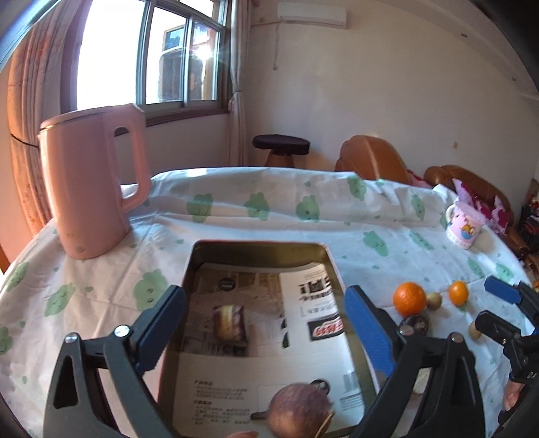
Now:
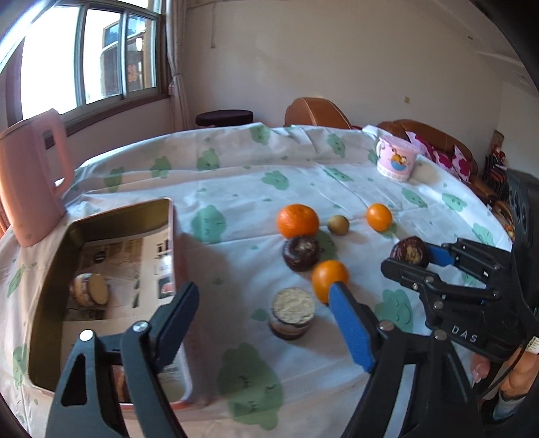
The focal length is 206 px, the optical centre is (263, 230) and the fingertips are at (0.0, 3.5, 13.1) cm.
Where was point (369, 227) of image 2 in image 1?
[450, 301]
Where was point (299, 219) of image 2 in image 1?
[416, 300]
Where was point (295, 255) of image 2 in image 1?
[413, 333]
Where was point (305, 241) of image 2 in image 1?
[420, 320]
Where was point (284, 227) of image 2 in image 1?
[402, 305]
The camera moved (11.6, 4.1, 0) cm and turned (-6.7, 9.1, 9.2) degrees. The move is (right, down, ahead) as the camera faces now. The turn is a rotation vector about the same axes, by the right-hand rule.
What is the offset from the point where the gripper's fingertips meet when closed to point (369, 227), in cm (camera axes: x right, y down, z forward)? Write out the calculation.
Match in image 1: (450, 301)
Lens distortion: too large to triangulate
Depth by eye: about 25.3 cm
Right of the camera: about 14.3 cm
Down from the camera: about -0.4 cm
Offset = (right, down, depth) - fingertips = (14.3, -0.4, 25.3) - (0.0, 3.5, 13.1) = (14.3, -3.9, 12.2) cm
Would the fingertips close on that exact spot? no
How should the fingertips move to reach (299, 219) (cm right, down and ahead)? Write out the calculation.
Match in image 1: (416, 300)
Lens distortion: too large to triangulate
Depth by eye: about 21.1 cm
Right of the camera = (x - centre x) * depth / focal length = (299 - 263) * 21.1 / 206 = 3.7 cm
Down from the camera = (y - centre y) * depth / focal length = (219 - 230) * 21.1 / 206 = -1.1 cm
Offset = (right, down, depth) - fingertips = (3.7, -1.1, 21.1) - (0.0, 3.5, 13.1) = (3.7, -4.6, 8.0) cm
Would the fingertips close on that exact spot? no
